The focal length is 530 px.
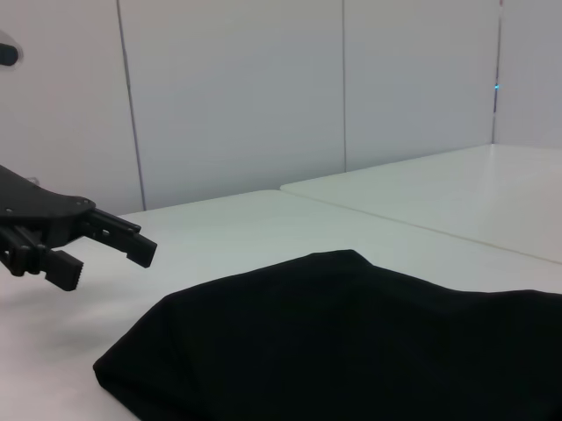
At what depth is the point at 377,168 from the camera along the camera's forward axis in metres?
1.017

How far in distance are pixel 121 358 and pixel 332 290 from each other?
0.179m

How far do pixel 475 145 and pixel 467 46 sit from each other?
211 millimetres

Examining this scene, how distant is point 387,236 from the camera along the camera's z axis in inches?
23.73

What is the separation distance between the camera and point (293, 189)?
0.866 m

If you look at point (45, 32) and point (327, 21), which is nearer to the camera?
point (45, 32)

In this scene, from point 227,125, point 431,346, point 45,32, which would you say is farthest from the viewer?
point 227,125

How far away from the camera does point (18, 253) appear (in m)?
0.371

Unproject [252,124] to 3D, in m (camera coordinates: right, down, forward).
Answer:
(-0.057, -0.146, 0.896)

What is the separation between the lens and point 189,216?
735mm

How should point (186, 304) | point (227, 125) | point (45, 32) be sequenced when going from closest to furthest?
point (186, 304) < point (45, 32) < point (227, 125)

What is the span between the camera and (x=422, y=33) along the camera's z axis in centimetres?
103.2

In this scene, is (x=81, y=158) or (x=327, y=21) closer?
(x=81, y=158)

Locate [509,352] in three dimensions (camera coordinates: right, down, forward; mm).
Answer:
(142, 90, 343)

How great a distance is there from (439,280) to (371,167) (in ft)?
1.894

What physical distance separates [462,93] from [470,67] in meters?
0.055

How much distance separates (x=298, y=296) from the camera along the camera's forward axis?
1.458 ft

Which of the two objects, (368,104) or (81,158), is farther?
(368,104)

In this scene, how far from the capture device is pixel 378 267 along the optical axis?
511 mm

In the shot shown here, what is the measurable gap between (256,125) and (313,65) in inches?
5.89

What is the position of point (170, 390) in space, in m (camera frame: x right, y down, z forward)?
(-0.069, 0.107, 0.320)

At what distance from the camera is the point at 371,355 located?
35.0cm

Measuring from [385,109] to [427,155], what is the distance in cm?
15.3
